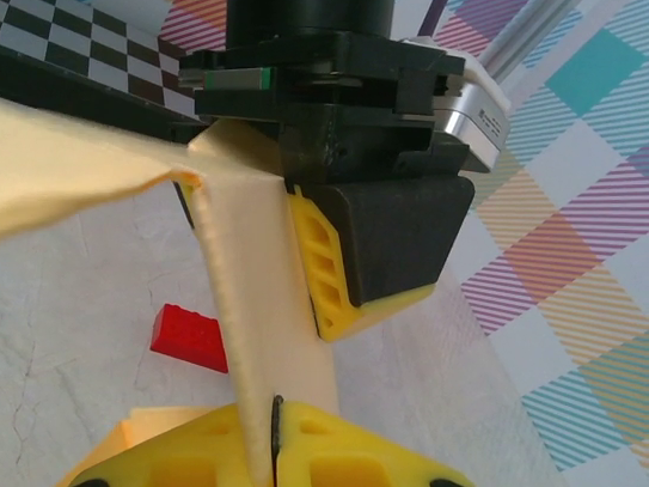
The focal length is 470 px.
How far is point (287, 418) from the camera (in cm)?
8.2
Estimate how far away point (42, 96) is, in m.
0.437
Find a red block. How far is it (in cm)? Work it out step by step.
Location: (185, 335)
Opposite edges: (187, 360), (201, 314)
Apparent span = sqrt((201 - 187)**2 + (360 - 314)**2) = 48 px
Physical span ~ 3.5 cm
Depth = focal length * physical span / apparent span = 470 * 3.5 / 48 = 34.3 cm
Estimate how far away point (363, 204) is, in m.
0.122
